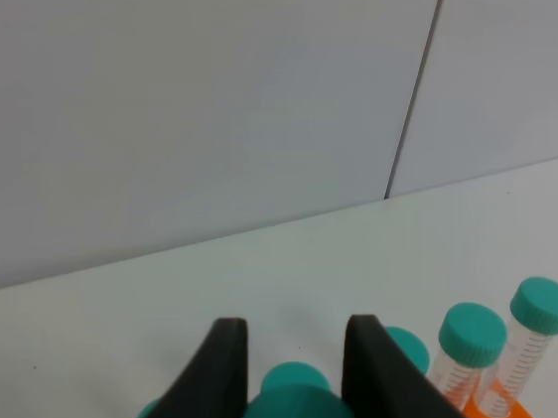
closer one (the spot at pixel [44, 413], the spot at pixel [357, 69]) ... the spot at pixel [44, 413]
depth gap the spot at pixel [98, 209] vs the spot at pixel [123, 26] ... 7 cm
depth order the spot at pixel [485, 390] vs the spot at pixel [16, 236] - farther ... the spot at pixel [16, 236]
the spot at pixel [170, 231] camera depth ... 44 cm
